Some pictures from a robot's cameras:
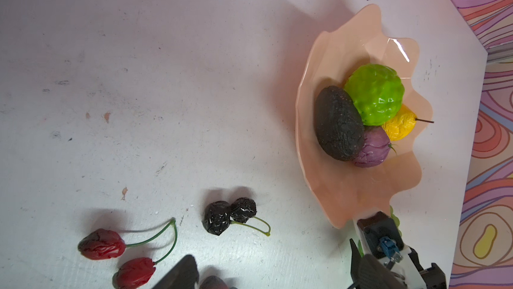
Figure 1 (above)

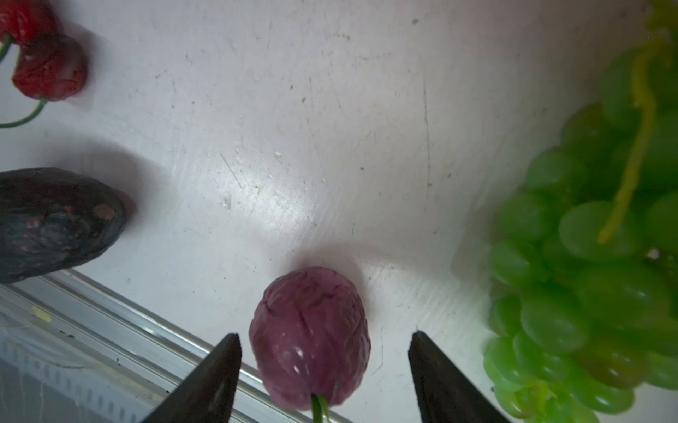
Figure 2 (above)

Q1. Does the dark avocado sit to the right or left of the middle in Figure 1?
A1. right

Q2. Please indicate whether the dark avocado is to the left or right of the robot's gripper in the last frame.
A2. left

